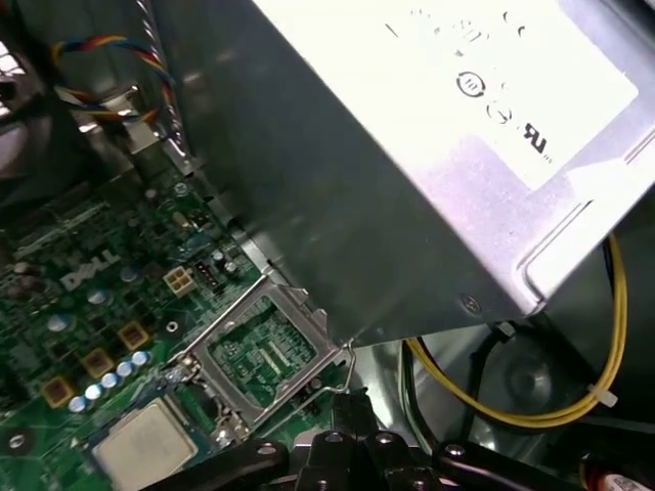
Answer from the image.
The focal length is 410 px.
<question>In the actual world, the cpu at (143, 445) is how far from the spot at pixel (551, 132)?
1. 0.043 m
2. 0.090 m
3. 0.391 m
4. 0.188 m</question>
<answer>4</answer>
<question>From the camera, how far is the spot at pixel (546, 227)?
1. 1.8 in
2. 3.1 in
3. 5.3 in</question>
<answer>2</answer>
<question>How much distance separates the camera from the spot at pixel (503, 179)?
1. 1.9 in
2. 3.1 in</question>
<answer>2</answer>
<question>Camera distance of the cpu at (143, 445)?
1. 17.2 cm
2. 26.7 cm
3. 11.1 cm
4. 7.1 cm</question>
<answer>1</answer>
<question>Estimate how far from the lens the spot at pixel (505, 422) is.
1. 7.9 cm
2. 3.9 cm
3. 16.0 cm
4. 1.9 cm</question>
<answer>3</answer>
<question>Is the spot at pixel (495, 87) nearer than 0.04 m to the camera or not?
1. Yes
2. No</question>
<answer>2</answer>
